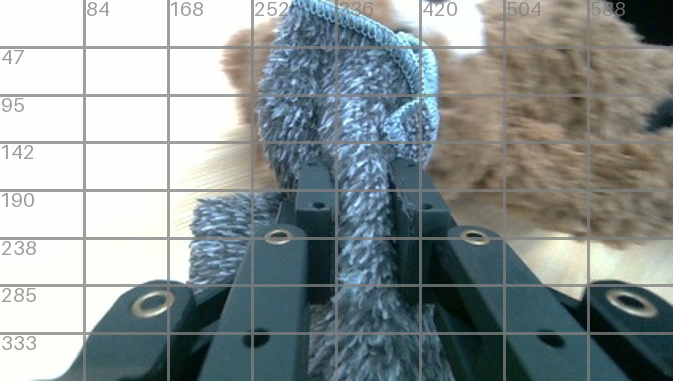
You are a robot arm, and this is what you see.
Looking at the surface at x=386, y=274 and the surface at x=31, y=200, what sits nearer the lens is the surface at x=386, y=274.
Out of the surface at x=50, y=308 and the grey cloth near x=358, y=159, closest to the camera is the grey cloth near x=358, y=159.
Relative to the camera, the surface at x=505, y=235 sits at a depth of 23.3 cm.
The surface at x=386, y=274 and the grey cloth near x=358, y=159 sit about 3.3 cm from each other.
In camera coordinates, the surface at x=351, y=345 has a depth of 7.7 cm.
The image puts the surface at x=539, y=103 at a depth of 18.5 cm.
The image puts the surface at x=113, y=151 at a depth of 20.4 cm.
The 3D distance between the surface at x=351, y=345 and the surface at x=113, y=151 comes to 19.5 cm.
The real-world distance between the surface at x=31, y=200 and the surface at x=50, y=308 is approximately 6.2 cm.
